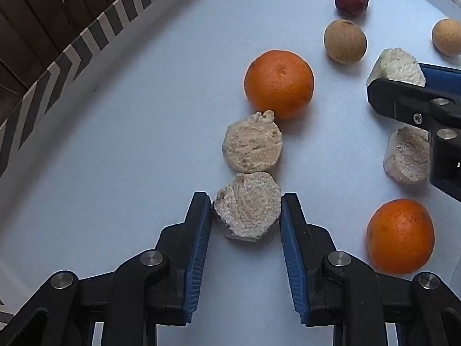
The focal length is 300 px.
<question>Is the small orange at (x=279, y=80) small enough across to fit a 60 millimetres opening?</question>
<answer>yes</answer>
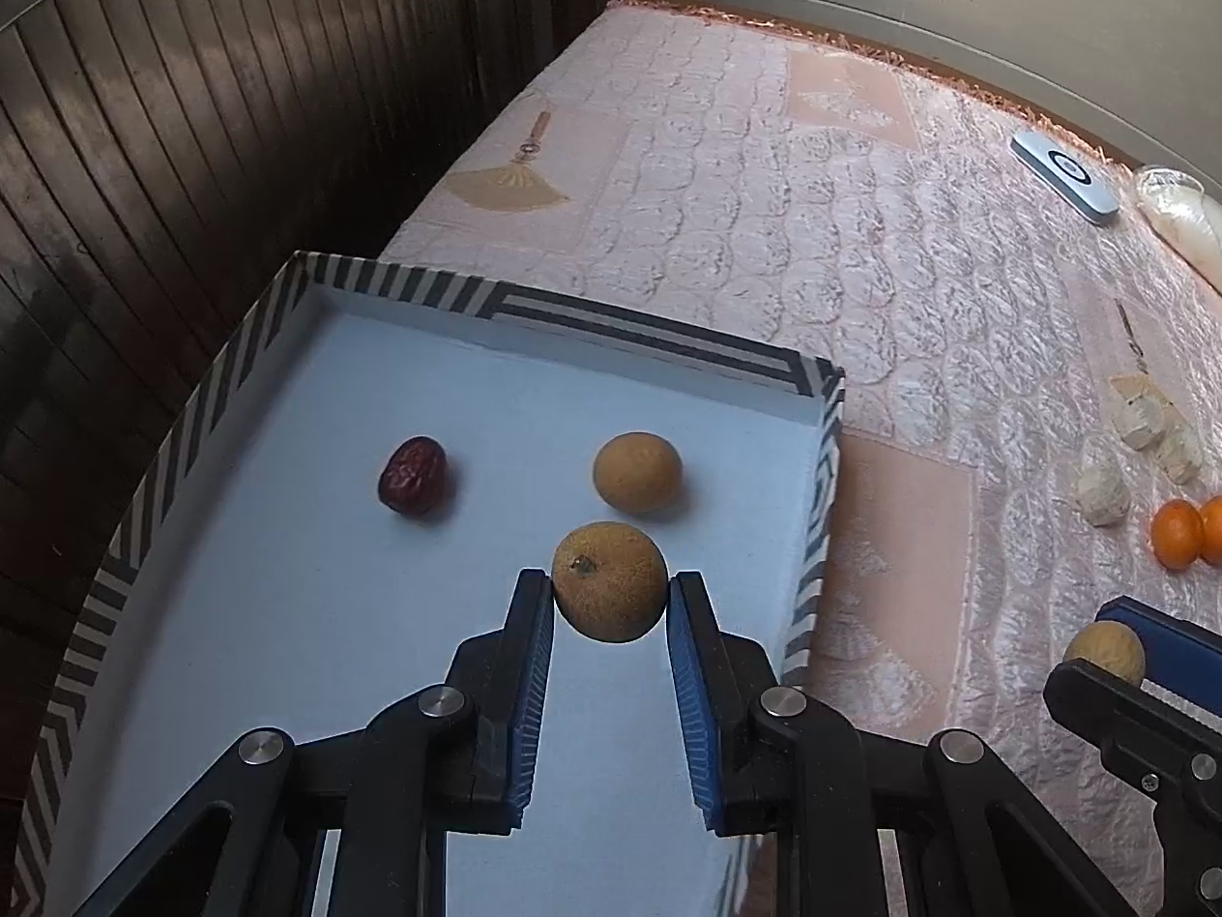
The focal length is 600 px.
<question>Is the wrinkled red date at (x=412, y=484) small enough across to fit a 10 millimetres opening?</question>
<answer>no</answer>
